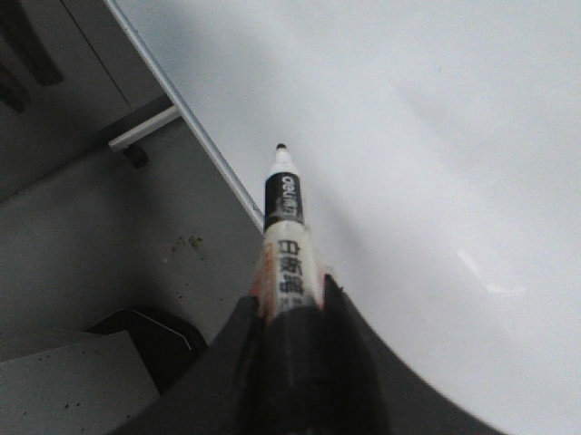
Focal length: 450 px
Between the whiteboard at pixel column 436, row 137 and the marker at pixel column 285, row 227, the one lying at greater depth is the whiteboard.
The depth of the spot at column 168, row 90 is 49.5 centimetres.
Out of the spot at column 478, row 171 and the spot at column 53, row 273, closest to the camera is the spot at column 478, row 171.
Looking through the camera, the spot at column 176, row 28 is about 46.0 centimetres away.
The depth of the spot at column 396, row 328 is 34.2 centimetres.
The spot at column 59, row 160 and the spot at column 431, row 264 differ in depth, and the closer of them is the spot at column 431, row 264.
